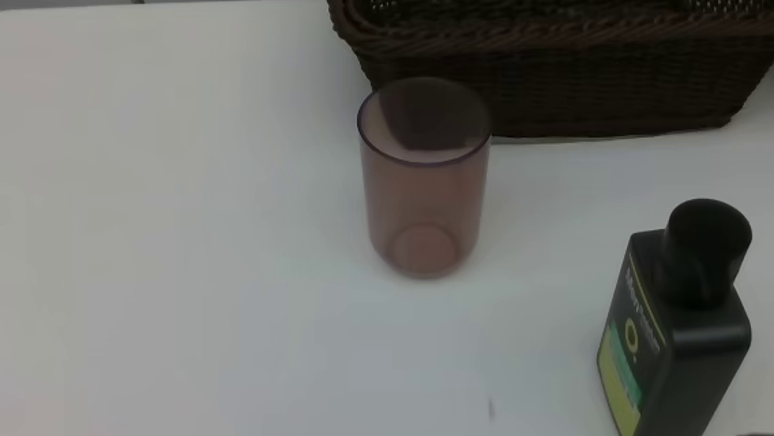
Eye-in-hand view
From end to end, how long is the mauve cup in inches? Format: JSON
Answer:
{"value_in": 4.3}
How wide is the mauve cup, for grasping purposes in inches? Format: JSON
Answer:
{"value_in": 2.4}
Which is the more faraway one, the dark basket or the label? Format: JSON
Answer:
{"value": "dark basket"}
